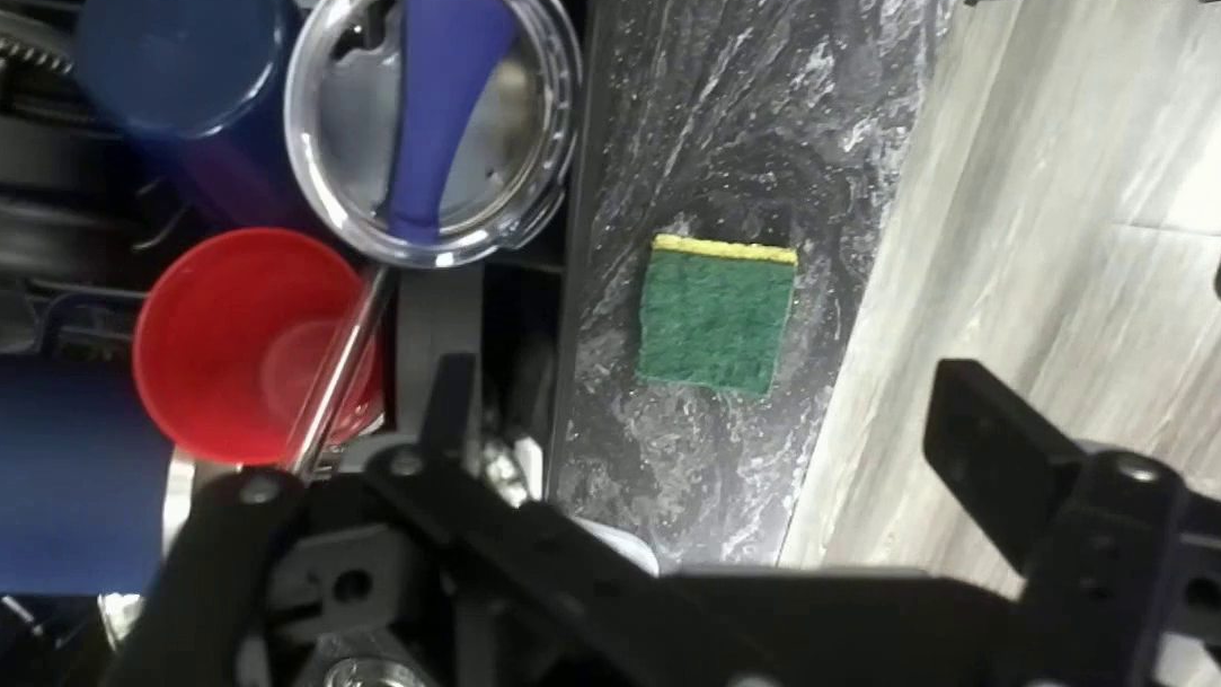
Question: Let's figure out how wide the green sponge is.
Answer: 2.9 in

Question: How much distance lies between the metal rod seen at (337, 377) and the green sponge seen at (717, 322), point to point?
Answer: 9.0 in

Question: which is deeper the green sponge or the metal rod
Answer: The green sponge

